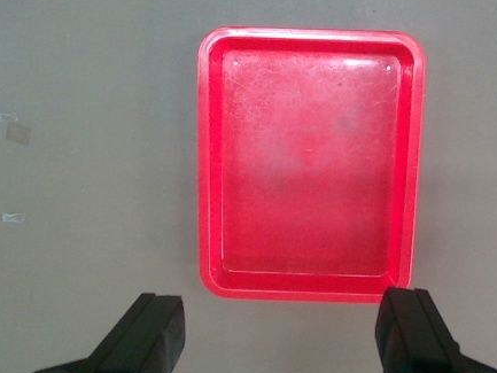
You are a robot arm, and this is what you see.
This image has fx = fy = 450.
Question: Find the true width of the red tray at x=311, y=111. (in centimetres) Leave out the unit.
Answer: 26.3

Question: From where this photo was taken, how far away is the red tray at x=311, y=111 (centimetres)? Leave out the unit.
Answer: 55.0

